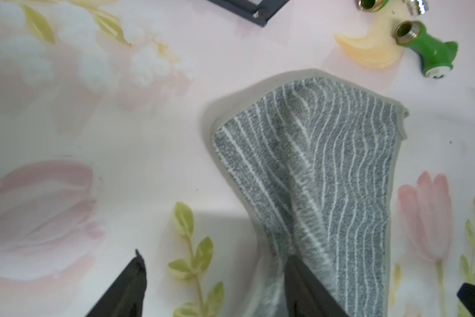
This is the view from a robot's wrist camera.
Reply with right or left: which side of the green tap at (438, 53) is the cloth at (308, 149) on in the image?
left
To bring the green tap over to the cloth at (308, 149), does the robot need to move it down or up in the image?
down
